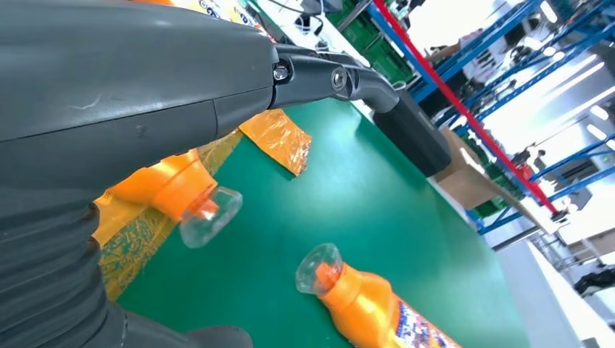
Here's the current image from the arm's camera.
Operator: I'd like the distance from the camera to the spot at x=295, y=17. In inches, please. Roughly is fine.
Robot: 32
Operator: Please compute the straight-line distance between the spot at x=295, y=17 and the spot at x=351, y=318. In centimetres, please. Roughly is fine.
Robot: 75
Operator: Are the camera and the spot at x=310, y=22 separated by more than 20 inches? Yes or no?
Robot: yes
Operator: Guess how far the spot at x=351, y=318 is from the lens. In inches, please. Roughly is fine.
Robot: 13
